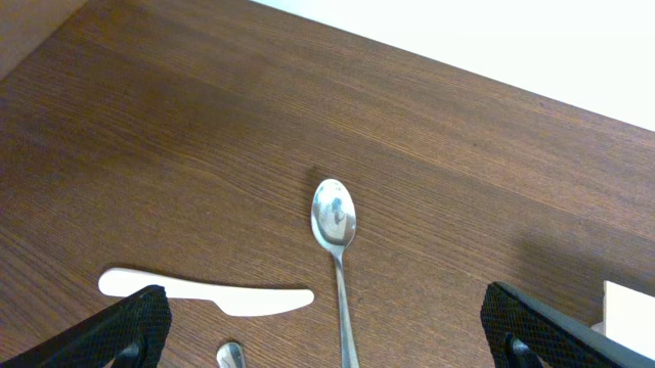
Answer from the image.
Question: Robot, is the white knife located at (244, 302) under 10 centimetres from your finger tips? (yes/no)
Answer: No

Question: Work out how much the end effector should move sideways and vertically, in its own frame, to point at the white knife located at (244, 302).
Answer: Left by 7.0 centimetres, then down by 13.7 centimetres

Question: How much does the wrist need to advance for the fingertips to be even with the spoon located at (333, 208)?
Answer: Roughly 18.6 centimetres

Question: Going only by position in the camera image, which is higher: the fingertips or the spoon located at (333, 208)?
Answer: The spoon located at (333, 208)

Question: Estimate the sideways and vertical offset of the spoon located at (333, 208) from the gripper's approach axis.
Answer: Right by 0.4 centimetres, then down by 7.6 centimetres

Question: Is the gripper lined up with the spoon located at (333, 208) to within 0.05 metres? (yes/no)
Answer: No

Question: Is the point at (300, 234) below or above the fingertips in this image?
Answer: Above

